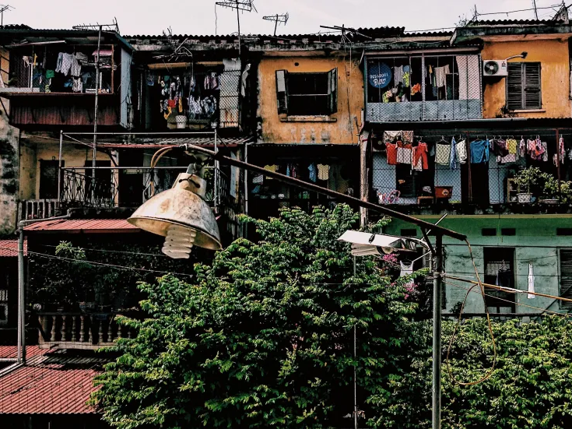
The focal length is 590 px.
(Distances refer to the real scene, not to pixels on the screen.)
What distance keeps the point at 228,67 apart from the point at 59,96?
18.7 ft

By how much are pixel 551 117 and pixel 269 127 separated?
9.72 meters

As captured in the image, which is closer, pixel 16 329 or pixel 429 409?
pixel 429 409

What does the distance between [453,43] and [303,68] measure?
17.3 ft

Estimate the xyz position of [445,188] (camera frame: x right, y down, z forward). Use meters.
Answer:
(5.27, -0.85, 19.34)

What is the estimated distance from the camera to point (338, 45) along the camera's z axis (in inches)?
813

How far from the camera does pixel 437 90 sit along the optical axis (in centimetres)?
1998

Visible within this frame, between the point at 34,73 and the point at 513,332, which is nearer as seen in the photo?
the point at 513,332

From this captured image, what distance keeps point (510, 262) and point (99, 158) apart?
1489 centimetres

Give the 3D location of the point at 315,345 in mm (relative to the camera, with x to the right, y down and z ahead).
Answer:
(602, 2654, 11985)

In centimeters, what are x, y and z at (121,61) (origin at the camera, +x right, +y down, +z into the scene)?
(-555, -519, 2027)

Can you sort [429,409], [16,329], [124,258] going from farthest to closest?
1. [16,329]
2. [124,258]
3. [429,409]

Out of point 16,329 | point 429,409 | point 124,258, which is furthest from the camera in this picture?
point 16,329

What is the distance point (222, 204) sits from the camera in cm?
1739

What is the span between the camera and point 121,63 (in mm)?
20289

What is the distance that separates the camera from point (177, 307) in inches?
497

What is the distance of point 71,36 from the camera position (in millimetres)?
19964

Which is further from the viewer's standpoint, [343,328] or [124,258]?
[124,258]

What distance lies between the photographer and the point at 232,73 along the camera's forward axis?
20662mm

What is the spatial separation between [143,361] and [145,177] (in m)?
10.1

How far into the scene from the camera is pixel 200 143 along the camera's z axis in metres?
19.2

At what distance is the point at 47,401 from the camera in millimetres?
13786

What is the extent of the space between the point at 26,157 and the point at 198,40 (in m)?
7.57
